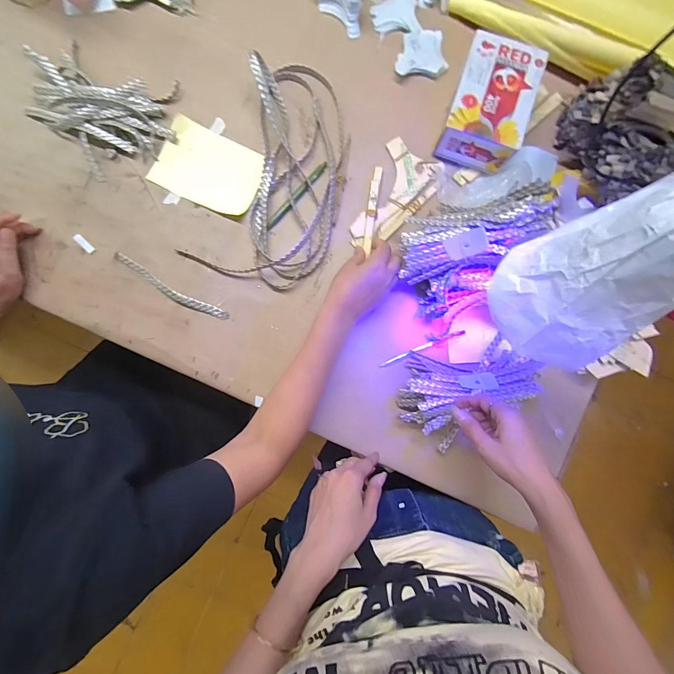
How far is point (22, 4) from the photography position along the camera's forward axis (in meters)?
0.522

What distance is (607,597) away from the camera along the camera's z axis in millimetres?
309

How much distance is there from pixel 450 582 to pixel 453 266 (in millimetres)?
362

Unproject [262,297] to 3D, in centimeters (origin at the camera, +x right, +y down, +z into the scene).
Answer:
(-11.3, -6.0, 53.6)

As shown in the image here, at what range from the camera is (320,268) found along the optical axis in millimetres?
540

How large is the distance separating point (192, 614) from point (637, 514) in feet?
5.527

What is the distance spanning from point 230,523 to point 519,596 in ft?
3.708

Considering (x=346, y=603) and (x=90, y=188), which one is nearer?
(x=346, y=603)

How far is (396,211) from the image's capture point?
544 mm

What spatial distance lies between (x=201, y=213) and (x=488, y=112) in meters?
0.437

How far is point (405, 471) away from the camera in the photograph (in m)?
0.542

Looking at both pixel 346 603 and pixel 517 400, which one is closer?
pixel 346 603

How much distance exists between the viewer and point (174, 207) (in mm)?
536

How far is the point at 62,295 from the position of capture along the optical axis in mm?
517

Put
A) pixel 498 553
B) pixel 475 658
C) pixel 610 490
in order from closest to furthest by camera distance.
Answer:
pixel 475 658
pixel 498 553
pixel 610 490

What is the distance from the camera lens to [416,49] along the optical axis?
0.546m

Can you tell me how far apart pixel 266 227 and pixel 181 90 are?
0.802ft

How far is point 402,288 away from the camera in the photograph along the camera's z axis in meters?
0.536

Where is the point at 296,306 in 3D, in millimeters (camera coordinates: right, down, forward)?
(-62, -46, 539)

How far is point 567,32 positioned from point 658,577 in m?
1.819

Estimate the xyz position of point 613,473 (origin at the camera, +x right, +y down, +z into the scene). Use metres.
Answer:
(1.093, 0.539, 1.395)

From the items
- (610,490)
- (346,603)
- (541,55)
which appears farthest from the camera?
(610,490)

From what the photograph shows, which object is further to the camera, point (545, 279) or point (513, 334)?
point (513, 334)
